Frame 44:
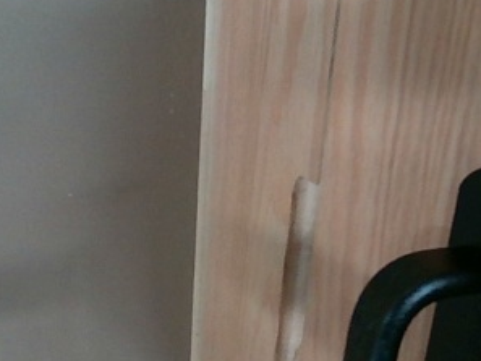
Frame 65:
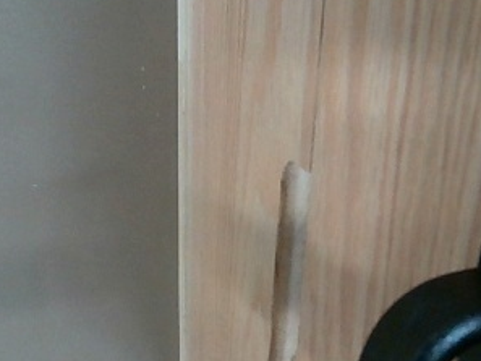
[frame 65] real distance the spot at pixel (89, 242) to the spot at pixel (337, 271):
20.3 cm
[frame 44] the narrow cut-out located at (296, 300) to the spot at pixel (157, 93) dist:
16.9 cm
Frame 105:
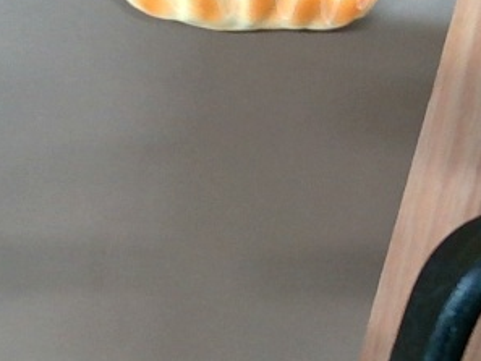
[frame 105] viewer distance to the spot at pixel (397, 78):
36.3 cm
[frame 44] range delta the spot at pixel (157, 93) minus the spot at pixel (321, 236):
13.7 cm
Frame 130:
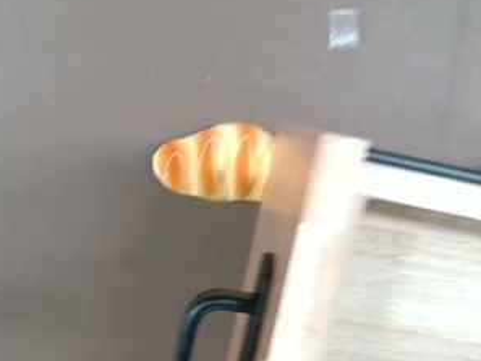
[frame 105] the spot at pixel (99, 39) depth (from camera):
33.8 cm
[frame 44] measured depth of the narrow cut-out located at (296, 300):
26.3 cm
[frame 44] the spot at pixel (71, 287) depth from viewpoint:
39.1 cm
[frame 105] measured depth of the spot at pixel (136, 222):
36.8 cm
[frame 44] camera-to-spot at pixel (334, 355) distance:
23.0 cm
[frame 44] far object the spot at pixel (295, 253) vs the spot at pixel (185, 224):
the spot at pixel (185, 224)
